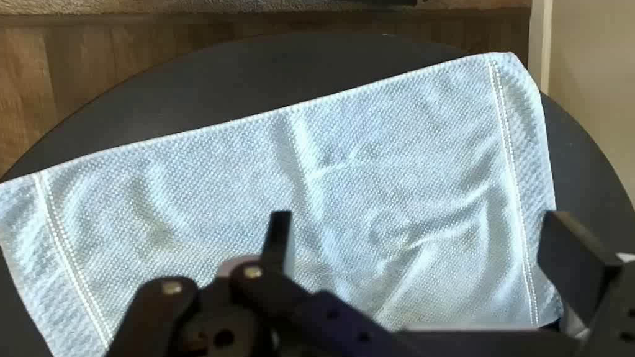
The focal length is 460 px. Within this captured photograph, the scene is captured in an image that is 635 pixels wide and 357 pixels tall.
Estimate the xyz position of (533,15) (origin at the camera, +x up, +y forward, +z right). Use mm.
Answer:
(530, 1472, 704)

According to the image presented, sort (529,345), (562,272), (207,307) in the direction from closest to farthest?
(529,345)
(207,307)
(562,272)

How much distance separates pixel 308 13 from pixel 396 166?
0.895 meters

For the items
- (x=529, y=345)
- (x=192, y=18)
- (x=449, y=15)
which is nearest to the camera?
(x=529, y=345)

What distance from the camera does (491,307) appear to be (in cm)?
65.3

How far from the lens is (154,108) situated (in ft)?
1.699

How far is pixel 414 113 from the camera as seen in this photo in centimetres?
57.0

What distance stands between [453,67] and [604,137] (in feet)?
3.448

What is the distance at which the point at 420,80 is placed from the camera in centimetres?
56.6

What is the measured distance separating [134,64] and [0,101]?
0.337 meters

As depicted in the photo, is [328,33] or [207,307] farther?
[328,33]

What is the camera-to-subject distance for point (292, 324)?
9.0 centimetres

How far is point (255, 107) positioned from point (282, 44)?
0.081 meters

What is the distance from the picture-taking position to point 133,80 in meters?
0.510

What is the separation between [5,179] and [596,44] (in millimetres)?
1470

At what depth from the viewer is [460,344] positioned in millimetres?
90

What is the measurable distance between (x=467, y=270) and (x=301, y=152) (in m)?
0.294

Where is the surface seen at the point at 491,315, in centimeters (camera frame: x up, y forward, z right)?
(-20.2, 65.5, 25.5)

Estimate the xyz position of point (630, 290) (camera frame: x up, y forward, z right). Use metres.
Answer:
(-0.026, 0.101, 0.072)

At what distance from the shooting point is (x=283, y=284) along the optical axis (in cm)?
11.1

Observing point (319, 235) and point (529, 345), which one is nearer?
point (529, 345)

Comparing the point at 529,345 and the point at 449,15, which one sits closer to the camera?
the point at 529,345

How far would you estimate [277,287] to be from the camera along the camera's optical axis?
10.9cm
